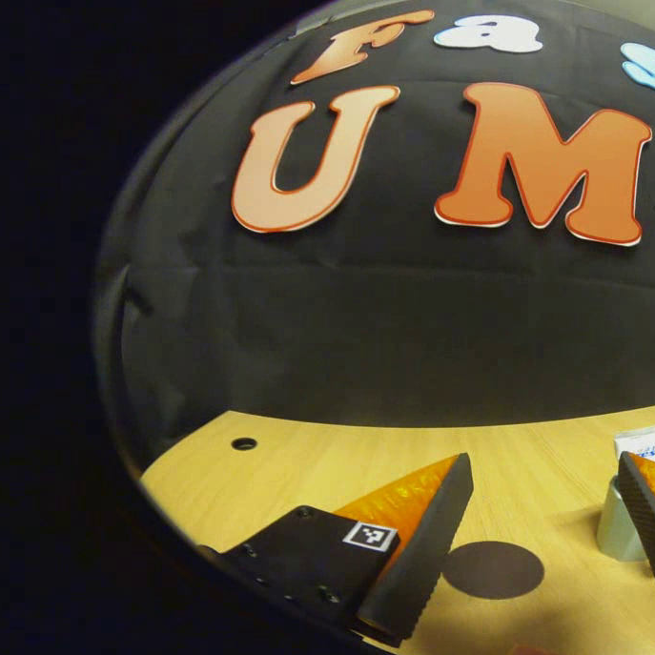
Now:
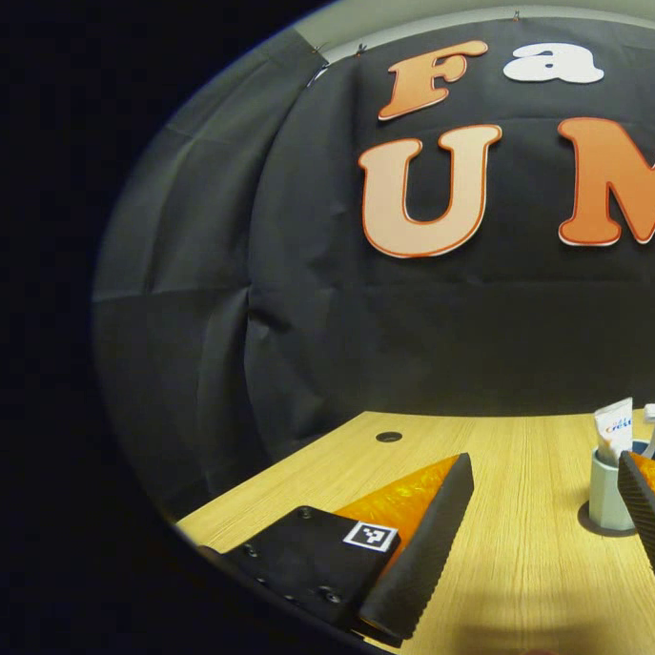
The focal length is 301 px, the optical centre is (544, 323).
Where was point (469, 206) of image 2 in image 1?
[338, 173]
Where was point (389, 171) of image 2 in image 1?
[273, 135]
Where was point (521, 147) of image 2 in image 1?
[418, 111]
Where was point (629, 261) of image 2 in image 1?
[522, 250]
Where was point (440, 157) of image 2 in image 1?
[327, 120]
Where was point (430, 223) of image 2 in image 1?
[294, 192]
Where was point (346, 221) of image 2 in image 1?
[223, 191]
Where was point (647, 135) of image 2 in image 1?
[569, 109]
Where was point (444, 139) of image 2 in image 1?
[337, 101]
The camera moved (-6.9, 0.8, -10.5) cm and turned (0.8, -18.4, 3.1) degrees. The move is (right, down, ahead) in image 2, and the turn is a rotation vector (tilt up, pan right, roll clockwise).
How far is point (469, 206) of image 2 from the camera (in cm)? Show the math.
In image 1: (338, 173)
Lens distortion: too large to triangulate
Estimated depth: about 54.2 cm
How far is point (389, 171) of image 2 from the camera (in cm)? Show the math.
In image 1: (273, 135)
Lens distortion: too large to triangulate
Estimated depth: about 52.3 cm
